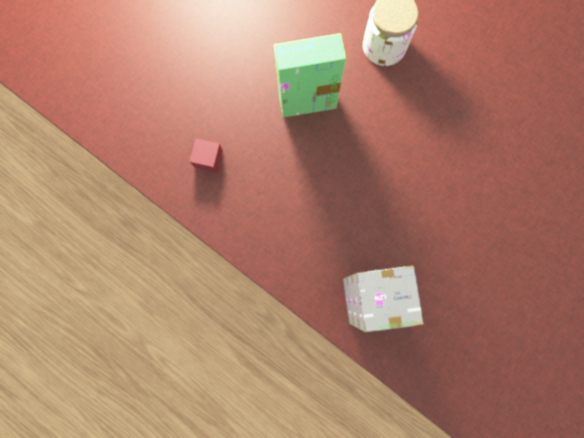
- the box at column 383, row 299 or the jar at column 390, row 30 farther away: The jar.
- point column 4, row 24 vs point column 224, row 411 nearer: Point column 4, row 24.
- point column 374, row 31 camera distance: 77.0 cm.
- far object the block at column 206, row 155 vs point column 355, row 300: The block at column 206, row 155.
